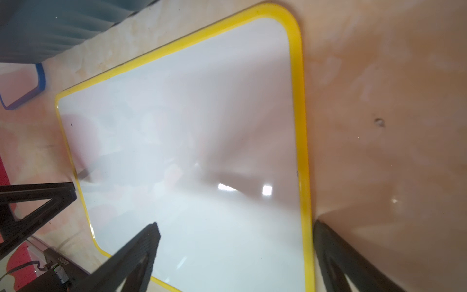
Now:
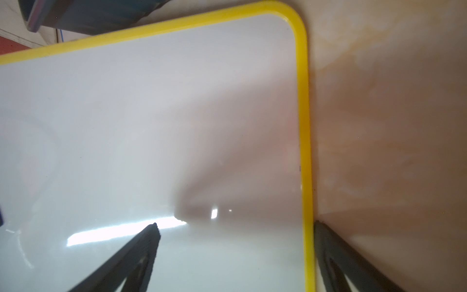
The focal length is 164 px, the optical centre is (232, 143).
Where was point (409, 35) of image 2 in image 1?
[270, 80]
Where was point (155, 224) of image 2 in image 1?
moved
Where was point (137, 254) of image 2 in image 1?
on the gripper
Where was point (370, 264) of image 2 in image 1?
on the gripper
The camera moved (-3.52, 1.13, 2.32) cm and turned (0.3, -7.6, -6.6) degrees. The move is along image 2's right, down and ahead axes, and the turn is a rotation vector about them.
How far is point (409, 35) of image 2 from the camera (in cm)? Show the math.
In image 1: (270, 80)
Lens distortion: small, but non-square pixels can throw off triangulation
Depth by eye ~ 6.7 cm
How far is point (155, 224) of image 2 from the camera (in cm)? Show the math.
In image 1: it moved, so can't triangulate
Depth by eye ~ 9.4 cm
